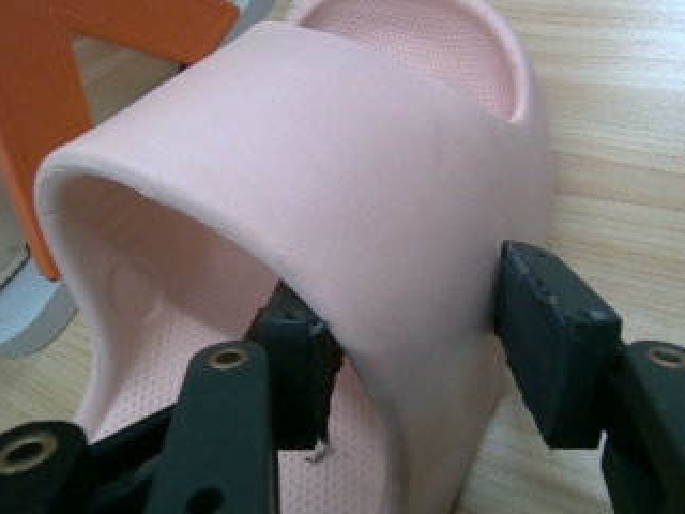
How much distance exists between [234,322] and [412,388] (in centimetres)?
9.1

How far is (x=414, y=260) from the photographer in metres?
0.082

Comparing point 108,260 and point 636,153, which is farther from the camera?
point 636,153

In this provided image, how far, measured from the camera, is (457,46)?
15.5 centimetres

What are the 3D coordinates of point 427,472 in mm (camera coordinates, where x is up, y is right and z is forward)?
(-41, 16, 87)

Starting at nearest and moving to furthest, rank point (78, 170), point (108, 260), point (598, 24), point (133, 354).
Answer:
1. point (78, 170)
2. point (108, 260)
3. point (133, 354)
4. point (598, 24)

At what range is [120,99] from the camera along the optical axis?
0.197m

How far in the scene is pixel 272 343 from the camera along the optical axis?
0.073 m

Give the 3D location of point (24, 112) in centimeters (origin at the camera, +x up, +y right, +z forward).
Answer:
(4.5, -9.9, 15.4)

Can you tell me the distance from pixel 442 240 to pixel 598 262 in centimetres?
7.2

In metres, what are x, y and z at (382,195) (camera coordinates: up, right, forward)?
(0.011, 0.007, 0.082)

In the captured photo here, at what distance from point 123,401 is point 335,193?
103 mm

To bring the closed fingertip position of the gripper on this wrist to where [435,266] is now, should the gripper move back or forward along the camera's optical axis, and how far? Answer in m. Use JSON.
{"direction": "back", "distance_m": 0.027}

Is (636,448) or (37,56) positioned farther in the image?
(37,56)

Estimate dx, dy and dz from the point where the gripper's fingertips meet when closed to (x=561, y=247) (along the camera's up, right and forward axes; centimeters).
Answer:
(1.1, 4.9, 2.6)

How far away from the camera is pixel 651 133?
143 mm

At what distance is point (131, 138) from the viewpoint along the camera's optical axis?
0.080m

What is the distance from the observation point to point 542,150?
0.136m

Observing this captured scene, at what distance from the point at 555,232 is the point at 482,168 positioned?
56 millimetres

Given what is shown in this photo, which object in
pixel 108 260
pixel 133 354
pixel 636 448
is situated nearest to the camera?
pixel 636 448

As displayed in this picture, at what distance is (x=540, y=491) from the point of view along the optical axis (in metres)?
0.110

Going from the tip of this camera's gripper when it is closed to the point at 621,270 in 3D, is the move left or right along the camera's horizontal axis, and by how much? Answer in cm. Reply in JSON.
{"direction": "right", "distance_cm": 6.2}

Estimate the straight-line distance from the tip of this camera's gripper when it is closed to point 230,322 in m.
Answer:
0.073

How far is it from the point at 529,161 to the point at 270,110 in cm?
7.5

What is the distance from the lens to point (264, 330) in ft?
0.239

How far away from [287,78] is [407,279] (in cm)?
4.5

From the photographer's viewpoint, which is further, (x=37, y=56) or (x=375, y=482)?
(x=37, y=56)
